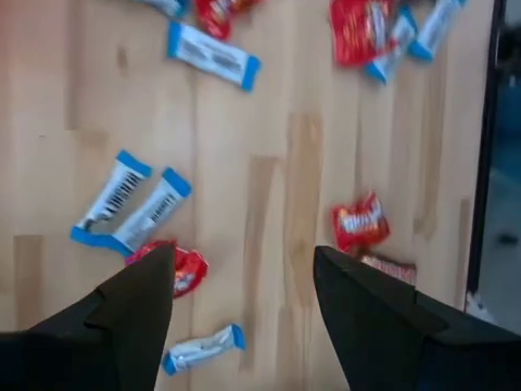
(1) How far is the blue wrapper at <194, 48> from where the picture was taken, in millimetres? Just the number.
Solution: 325
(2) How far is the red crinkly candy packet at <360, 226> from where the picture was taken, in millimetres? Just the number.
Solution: 383
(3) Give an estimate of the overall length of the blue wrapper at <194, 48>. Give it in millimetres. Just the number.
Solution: 93
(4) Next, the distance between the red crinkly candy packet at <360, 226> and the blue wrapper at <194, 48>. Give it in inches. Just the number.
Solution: 10.0
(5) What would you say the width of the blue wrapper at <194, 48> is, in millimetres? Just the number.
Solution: 30
